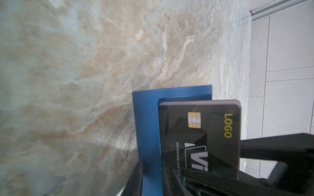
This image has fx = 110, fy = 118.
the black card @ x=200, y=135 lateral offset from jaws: Right 0.04 m.
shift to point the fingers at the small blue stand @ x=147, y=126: Left 0.00 m and up 0.03 m.
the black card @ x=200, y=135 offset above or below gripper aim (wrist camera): Up 0.03 m.
